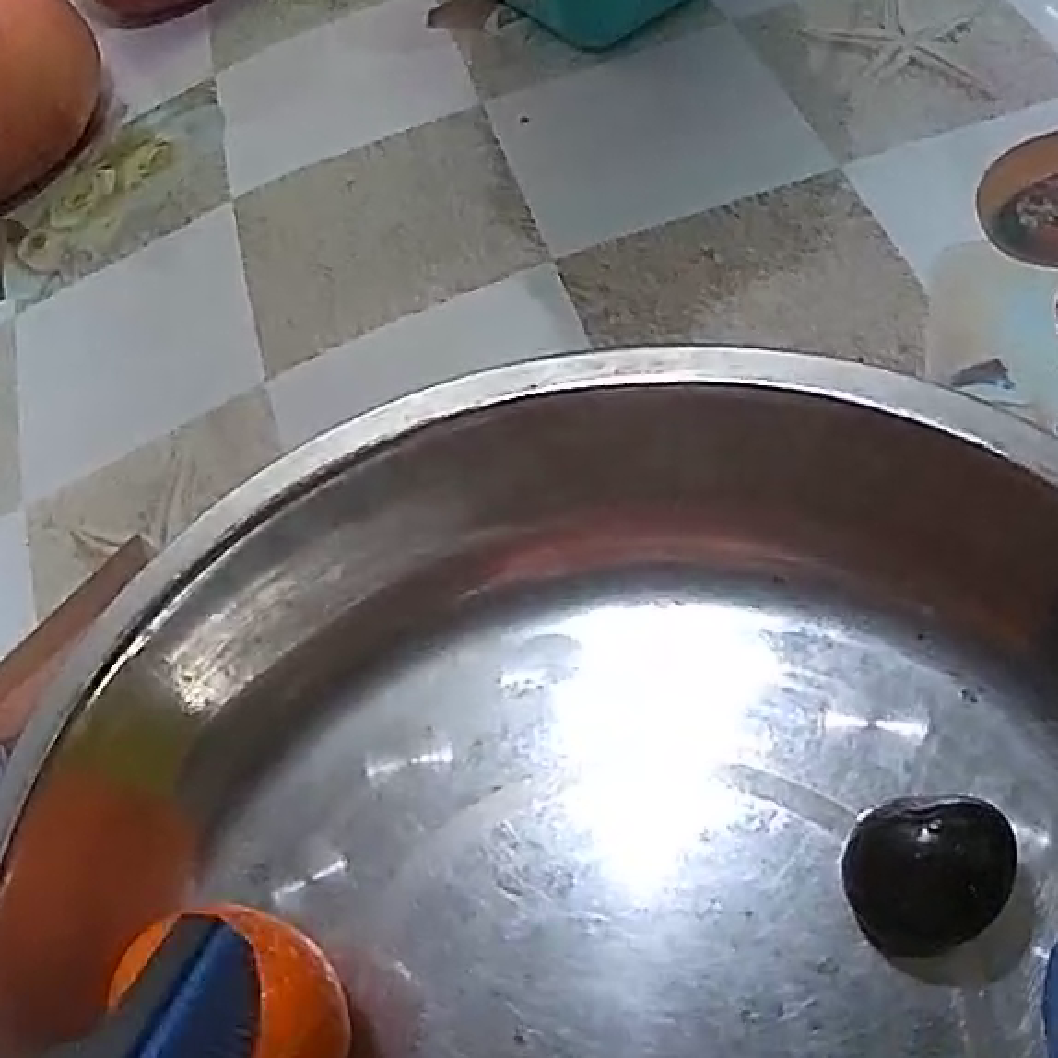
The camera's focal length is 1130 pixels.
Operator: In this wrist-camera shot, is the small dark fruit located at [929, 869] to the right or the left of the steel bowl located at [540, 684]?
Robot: right
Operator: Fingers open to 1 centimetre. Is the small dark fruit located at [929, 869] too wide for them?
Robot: yes
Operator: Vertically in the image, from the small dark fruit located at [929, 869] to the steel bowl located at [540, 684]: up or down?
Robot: up
